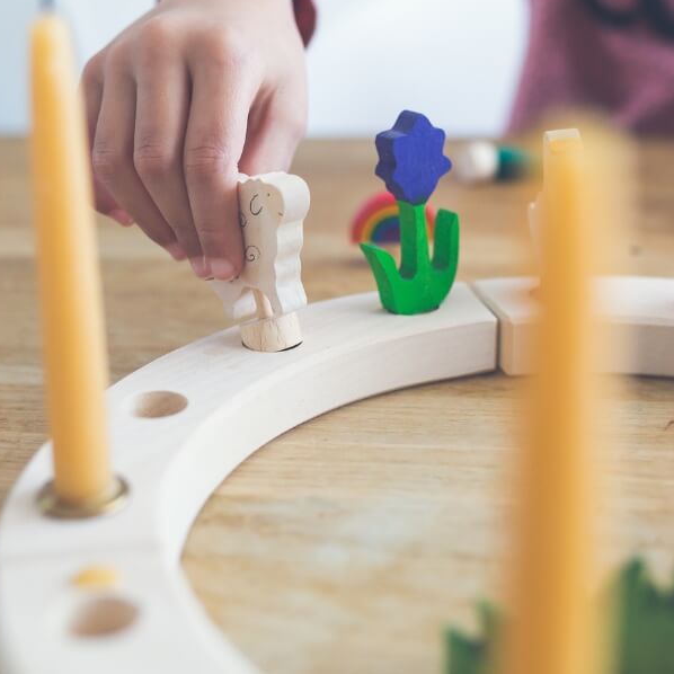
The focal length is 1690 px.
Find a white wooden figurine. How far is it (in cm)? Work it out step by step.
Pixel: (268, 262)
Endpoints: (264, 349), (275, 171)
Apparent span = sqrt((275 - 264)**2 + (349 - 171)**2) = 178 px
Actual span ~ 4.6 cm
Depth = focal length * actual span / apparent span = 1690 * 4.6 / 178 = 43.7 cm
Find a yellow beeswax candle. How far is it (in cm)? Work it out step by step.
Pixel: (68, 276)
Endpoints: (47, 12), (85, 503)
Apparent span = sqrt((85 - 47)**2 + (503 - 12)**2) = 492 px
Actual span ~ 9.7 cm
Depth = focal length * actual span / apparent span = 1690 * 9.7 / 492 = 33.3 cm
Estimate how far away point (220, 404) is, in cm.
41.3
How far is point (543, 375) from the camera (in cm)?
27.1
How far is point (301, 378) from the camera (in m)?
0.434
